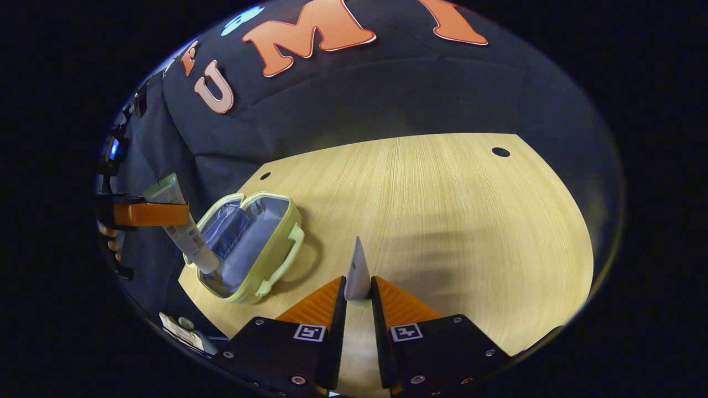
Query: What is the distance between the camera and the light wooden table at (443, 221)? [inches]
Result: 11.2 in
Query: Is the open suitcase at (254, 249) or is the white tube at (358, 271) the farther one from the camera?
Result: the open suitcase
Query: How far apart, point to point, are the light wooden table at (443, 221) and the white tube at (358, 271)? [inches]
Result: 8.8 in
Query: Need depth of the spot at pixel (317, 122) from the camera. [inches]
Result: 20.6 in
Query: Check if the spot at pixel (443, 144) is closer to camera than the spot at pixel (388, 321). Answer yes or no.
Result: no
